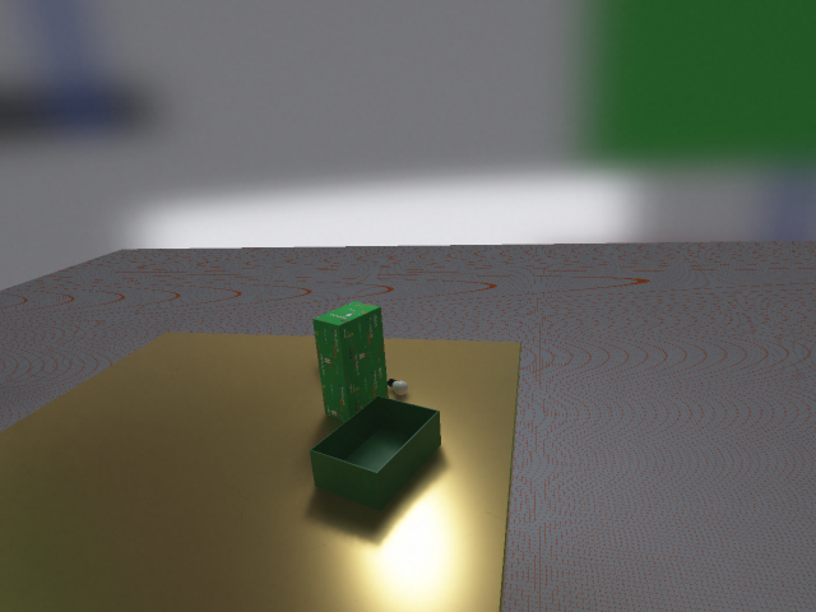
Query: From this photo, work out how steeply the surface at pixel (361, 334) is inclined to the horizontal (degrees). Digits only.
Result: 90
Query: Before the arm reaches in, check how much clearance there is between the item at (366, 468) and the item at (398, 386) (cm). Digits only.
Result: 10.9
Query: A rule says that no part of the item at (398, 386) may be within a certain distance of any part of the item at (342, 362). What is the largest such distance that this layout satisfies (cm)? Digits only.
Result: 1.5
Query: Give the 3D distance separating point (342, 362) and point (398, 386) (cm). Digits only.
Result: 16.2
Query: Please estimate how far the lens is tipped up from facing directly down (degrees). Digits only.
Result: 71
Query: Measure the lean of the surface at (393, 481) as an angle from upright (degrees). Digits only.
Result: 0
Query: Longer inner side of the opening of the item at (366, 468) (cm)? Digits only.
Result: 17.7
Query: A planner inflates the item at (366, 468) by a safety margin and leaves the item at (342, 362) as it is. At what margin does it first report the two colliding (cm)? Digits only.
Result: 5.5
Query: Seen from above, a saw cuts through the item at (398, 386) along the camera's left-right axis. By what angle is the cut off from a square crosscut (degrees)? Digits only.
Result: 36
